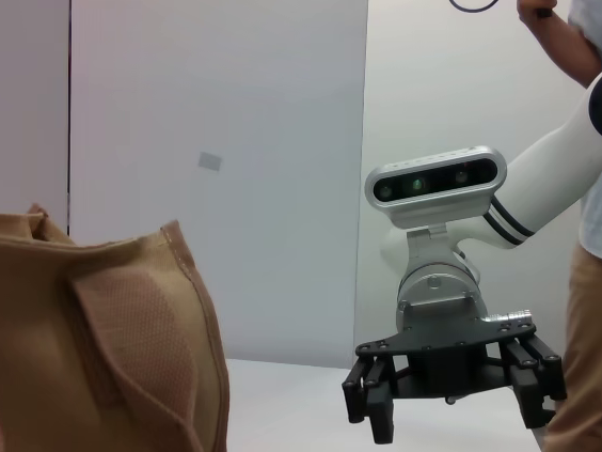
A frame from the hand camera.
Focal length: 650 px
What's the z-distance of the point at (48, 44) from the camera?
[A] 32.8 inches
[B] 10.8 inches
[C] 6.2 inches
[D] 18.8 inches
[A]
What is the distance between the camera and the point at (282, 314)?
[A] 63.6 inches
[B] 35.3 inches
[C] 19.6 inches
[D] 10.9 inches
[B]
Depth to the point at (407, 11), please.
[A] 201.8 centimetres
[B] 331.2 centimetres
[A]
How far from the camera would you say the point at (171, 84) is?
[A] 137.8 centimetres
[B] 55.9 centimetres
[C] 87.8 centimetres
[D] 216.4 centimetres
[C]
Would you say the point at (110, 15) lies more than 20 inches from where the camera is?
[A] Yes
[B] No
[A]
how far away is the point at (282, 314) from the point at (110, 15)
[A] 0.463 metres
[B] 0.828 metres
[A]
